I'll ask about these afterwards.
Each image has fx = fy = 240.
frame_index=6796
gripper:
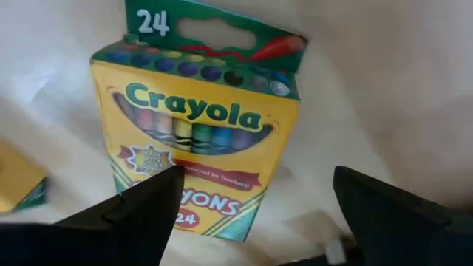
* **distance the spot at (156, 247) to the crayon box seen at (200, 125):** 4.5 cm
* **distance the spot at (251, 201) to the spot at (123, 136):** 6.4 cm
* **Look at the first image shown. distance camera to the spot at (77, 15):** 9.7 cm
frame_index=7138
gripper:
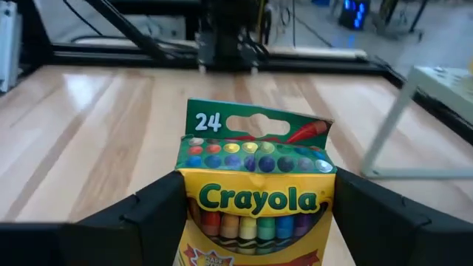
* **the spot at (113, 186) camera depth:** 26.0 cm
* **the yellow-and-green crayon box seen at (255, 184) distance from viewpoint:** 9.1 cm
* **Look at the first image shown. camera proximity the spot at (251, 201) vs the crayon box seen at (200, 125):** the crayon box seen at (200, 125)
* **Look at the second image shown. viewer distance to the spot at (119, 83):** 44.0 cm
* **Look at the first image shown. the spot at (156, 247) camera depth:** 8.1 cm
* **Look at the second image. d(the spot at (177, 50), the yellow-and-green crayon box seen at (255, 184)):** 50.8 cm
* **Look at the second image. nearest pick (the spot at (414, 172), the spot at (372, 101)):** the spot at (414, 172)
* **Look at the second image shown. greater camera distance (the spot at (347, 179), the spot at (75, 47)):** the spot at (75, 47)
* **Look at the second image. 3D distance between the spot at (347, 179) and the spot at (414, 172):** 29.6 cm
